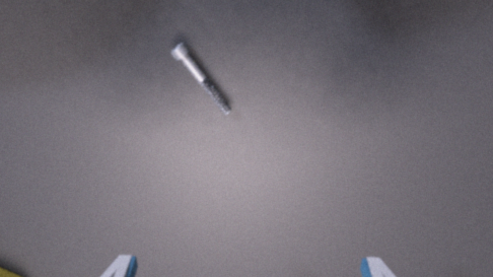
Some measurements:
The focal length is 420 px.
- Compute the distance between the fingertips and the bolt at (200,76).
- 72 millimetres
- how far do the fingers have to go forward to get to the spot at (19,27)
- 64 millimetres
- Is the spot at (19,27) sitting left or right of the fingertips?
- left
